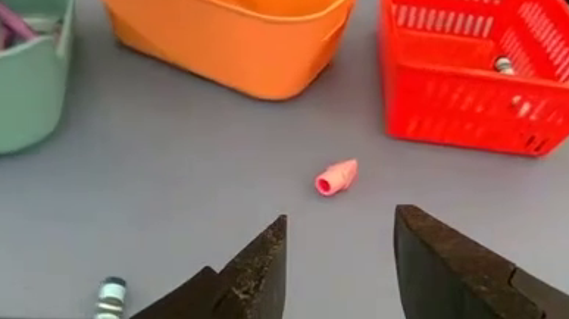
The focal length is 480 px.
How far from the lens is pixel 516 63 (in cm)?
31.4

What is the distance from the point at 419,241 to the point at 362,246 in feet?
0.41

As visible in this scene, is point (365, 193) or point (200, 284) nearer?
point (200, 284)

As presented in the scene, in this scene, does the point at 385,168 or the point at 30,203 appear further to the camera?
the point at 385,168

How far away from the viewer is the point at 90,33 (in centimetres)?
31.3

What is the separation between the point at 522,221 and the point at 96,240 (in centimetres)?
19.5

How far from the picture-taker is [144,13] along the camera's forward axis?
27.0cm

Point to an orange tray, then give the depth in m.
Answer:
(224, 15), 0.243 m

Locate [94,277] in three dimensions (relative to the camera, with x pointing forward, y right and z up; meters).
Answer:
(0.186, -0.074, -0.046)

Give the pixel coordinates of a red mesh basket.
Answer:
(496,50)

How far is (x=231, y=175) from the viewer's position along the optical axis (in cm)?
23.2

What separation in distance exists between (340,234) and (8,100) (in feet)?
0.51

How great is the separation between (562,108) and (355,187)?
0.352ft

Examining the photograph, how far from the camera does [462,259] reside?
0.08m

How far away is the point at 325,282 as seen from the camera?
7.63 inches

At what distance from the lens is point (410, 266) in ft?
0.30

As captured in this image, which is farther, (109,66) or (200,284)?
(109,66)

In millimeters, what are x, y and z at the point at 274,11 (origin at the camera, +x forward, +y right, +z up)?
(337, -7, 106)

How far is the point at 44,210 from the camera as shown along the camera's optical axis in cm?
20.6
